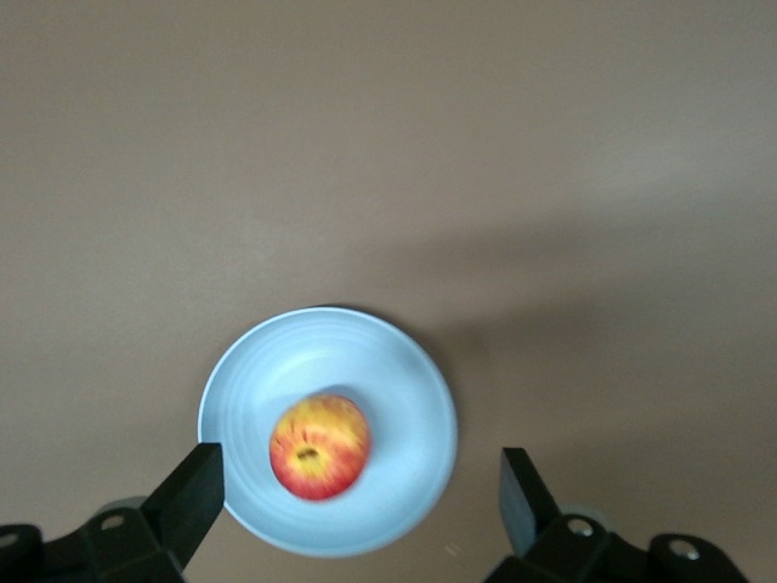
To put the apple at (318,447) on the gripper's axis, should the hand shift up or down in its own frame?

Down

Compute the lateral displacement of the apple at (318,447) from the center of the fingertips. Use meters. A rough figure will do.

Left 0.04 m

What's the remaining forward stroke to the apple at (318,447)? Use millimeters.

155 mm

